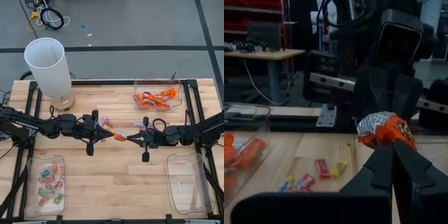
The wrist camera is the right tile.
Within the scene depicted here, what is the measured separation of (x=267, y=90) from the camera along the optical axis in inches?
122.21

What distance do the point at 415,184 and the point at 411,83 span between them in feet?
0.520

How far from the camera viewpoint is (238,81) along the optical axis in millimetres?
3449

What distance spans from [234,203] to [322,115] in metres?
0.340

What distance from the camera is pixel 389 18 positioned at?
20.1cm

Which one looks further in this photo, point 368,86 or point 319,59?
point 319,59

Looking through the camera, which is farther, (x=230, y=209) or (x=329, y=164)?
(x=329, y=164)

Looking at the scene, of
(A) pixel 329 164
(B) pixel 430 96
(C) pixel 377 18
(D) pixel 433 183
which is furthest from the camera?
(A) pixel 329 164

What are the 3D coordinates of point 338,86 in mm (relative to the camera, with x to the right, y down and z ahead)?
(3, -29, 226)

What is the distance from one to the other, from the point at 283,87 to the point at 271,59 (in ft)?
3.132

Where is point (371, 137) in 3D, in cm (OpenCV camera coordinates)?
(2.4, 1.8, 13.6)

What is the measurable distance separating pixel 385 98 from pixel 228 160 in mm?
362

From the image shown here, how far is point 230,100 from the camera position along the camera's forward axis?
298.4 centimetres

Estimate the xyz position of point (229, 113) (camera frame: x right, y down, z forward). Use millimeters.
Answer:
(-318, 5, 668)

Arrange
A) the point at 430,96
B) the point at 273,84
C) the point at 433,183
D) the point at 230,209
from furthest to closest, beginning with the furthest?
the point at 273,84 > the point at 230,209 > the point at 430,96 > the point at 433,183

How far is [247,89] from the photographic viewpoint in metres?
3.338

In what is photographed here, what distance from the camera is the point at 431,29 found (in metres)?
0.206

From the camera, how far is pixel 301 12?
3.291 m

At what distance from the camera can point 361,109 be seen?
215mm

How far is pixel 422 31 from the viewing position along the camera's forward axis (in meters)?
0.198

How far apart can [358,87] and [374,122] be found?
3.21 inches

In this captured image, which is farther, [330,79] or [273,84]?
[273,84]

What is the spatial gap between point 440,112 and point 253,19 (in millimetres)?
3473
